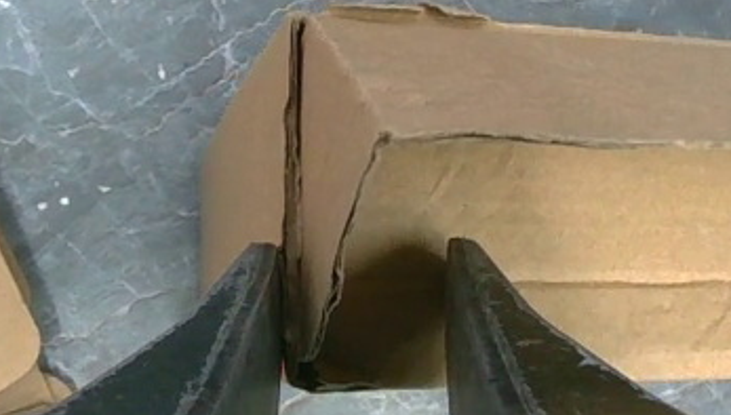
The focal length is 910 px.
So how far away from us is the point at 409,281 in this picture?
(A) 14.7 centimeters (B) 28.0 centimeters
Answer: A
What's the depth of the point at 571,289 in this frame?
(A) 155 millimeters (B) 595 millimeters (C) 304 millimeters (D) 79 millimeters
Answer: A
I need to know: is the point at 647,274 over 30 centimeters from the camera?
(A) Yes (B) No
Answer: B
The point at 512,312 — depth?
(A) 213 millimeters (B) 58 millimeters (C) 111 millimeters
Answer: C
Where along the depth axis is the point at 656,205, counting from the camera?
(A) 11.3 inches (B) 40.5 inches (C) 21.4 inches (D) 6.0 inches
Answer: D
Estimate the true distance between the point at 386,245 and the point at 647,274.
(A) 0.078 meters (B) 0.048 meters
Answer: B
